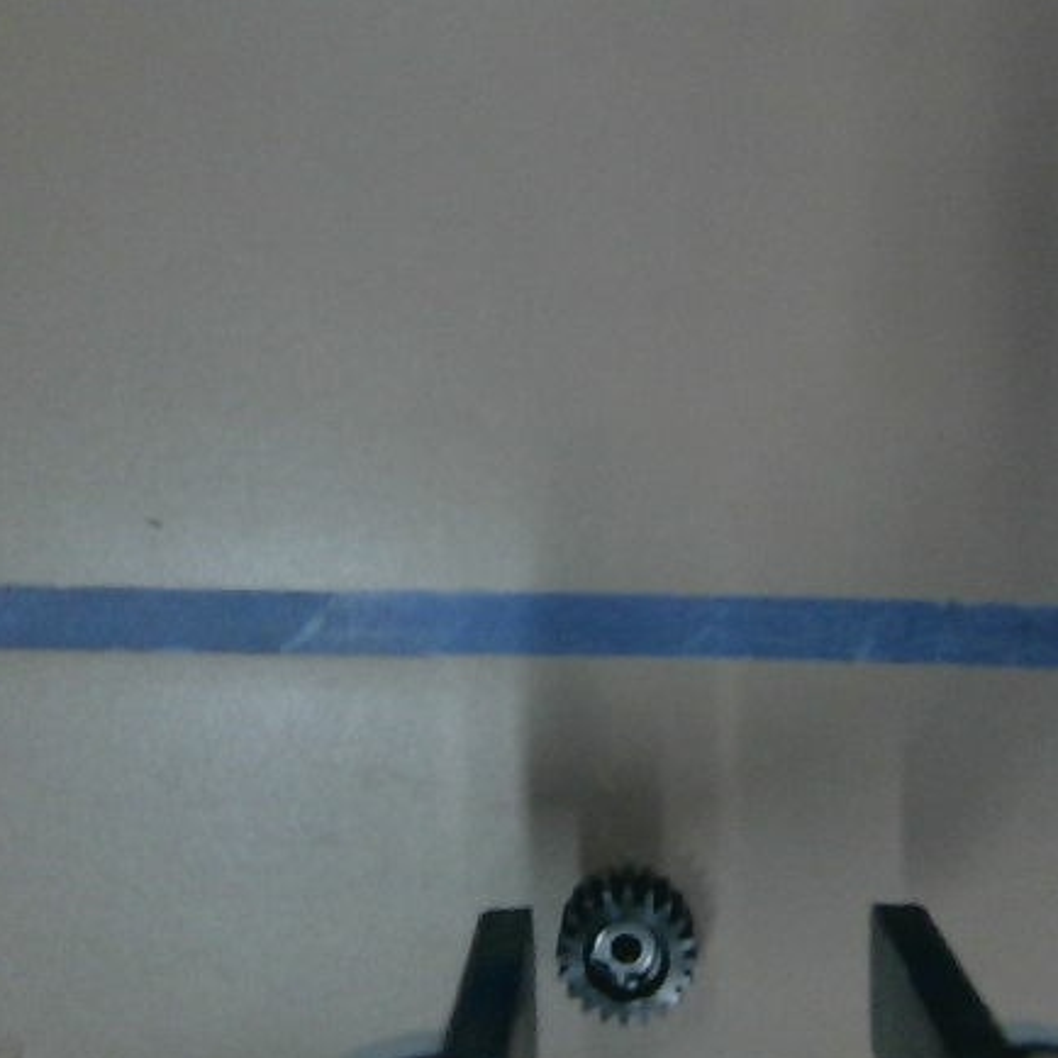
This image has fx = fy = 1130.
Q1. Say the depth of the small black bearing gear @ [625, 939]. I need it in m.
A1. The depth is 0.178 m.

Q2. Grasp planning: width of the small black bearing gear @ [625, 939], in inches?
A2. I'd estimate 0.9 in.

